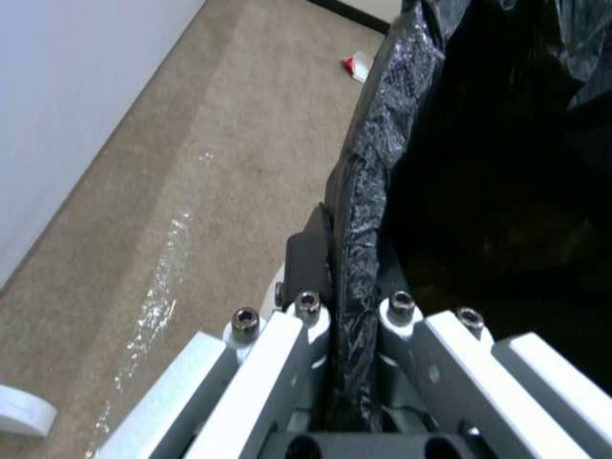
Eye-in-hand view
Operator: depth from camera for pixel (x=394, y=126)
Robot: 10.1 cm.
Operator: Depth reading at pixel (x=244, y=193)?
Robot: 73.8 cm.
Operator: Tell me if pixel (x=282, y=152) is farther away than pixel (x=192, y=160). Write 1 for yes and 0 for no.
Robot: 1
